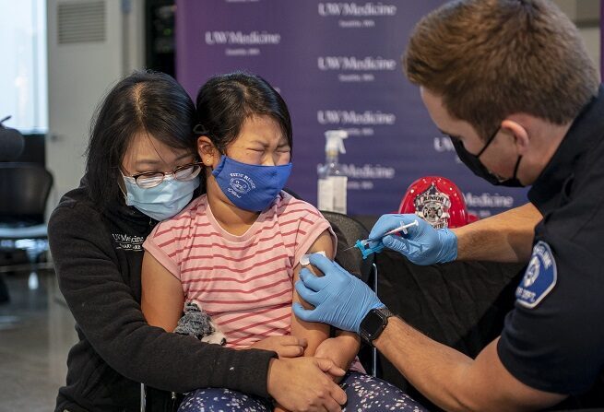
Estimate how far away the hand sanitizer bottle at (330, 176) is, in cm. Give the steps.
Edges: (333, 130), (331, 211)
Actual span: about 29.2 cm
Span in pixels = sqrt((333 - 331)^2 + (211 - 130)^2) = 81 px
Focal length: about 830 px
Distance from the camera = focal length * actual span / span in pixels = 830 * 29.2 / 81 = 299.2 cm
